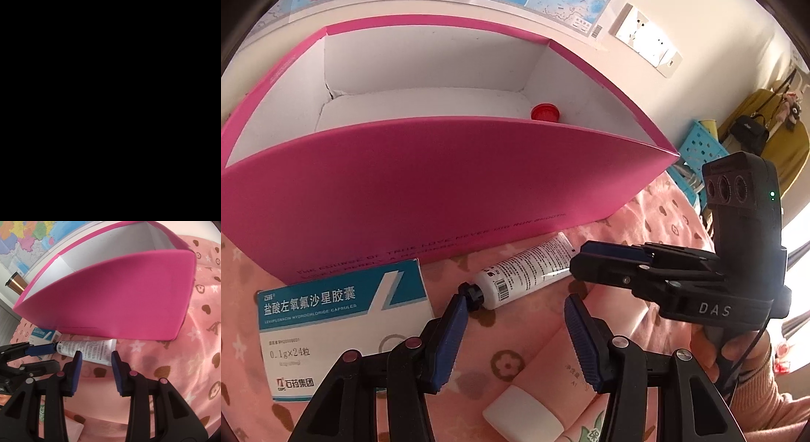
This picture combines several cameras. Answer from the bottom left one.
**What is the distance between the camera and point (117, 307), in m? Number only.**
0.080

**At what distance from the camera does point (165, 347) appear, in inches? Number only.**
4.4

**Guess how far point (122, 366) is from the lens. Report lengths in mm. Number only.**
91

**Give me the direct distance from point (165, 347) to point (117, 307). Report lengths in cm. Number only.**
7.8

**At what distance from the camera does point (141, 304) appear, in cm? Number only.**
7.0

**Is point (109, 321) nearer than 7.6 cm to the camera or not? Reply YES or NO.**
NO

